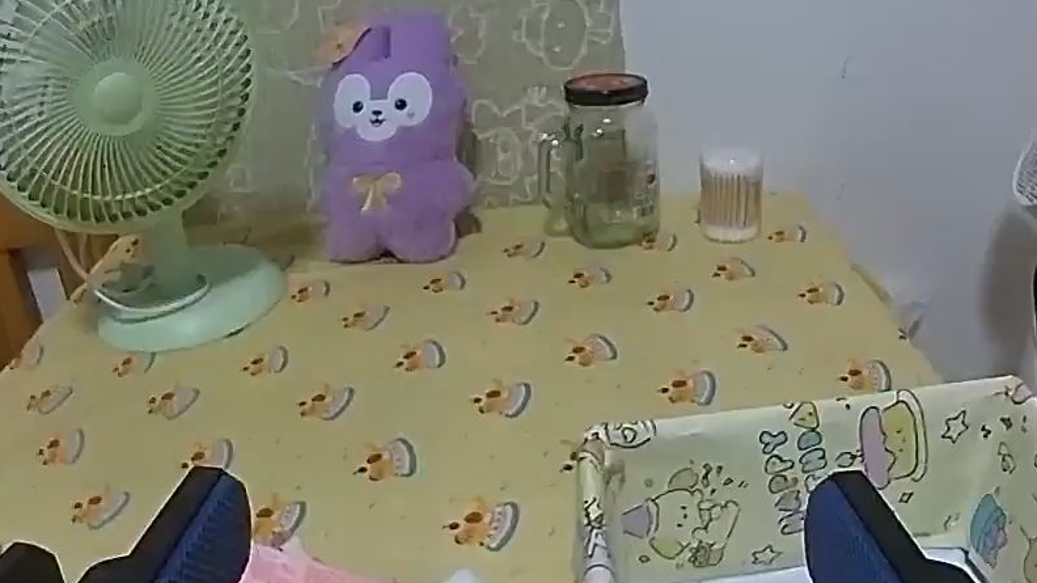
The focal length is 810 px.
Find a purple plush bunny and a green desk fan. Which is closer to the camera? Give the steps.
Purple plush bunny: pixel (397, 92), depth: about 68.1 cm
Green desk fan: pixel (113, 56), depth: about 46.8 cm
Depths: 46.8 < 68.1
Closer: green desk fan
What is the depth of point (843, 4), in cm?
72.4
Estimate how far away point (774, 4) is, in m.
0.72
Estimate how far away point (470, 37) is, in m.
0.74
